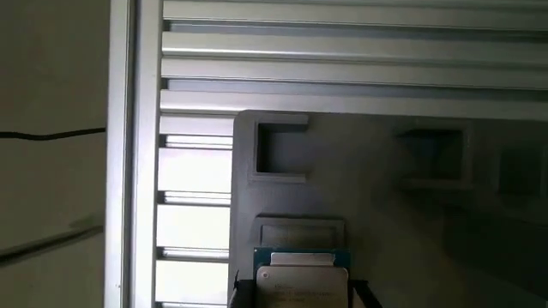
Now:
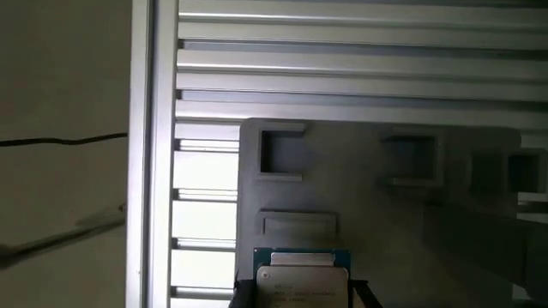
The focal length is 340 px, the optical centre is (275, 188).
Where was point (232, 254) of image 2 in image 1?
[225, 265]
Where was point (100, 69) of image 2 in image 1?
[95, 66]
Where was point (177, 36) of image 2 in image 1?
[163, 17]
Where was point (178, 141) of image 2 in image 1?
[164, 136]
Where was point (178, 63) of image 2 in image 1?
[164, 48]
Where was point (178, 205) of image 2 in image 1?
[164, 209]
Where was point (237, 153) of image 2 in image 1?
[230, 150]
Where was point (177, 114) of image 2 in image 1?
[162, 106]
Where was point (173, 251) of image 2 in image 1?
[158, 262]
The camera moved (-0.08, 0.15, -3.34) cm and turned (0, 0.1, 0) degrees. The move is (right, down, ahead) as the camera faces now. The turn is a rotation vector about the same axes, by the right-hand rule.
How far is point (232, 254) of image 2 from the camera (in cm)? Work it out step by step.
Same point in image 1: (225, 265)
Lens distortion: small
Without the rotation = (225, 265) rotated by (0, -0.1, 0) degrees = (224, 265)
Parallax in y = 265 - 254 = 11 px
Pixels from centre = 265 - 188 = 77 px
Depth = (focal length · move down - pixels from centre · move ahead) / parallax = (340 · 0.15 - 77 · (-3.34)) / 11 = (51 - (-257.18)) / 11 = 308.18 / 11 = 28.0 cm
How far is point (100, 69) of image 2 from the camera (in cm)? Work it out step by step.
Same point in image 1: (95, 66)
Lens distortion: small
Without the rotation = (95, 66) rotated by (0, -0.1, 0) degrees = (94, 66)
Parallax in x = 94 - 100 = -6 px, too small to triangulate
Estimated depth ≈ 109.1 cm
